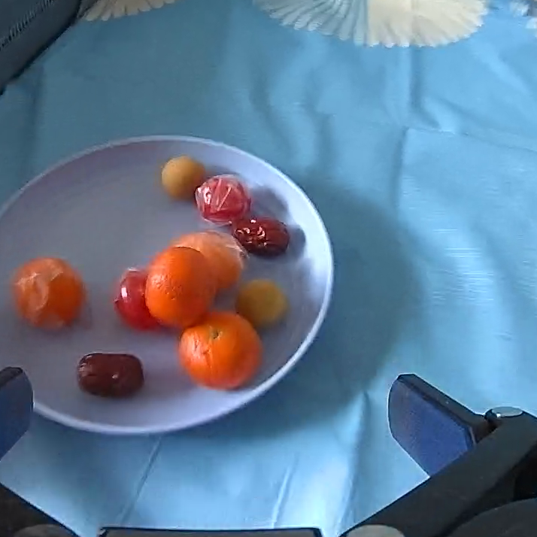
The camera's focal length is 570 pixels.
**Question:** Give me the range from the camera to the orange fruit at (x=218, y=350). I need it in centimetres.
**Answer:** The camera is 25.9 cm from the orange fruit at (x=218, y=350).

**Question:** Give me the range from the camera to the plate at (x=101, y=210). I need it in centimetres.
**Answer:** The camera is 34.7 cm from the plate at (x=101, y=210).

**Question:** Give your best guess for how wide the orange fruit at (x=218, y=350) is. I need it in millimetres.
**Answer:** Around 38 mm across.

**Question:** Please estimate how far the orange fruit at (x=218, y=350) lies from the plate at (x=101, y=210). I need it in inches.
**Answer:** I'd say 5.3 in.

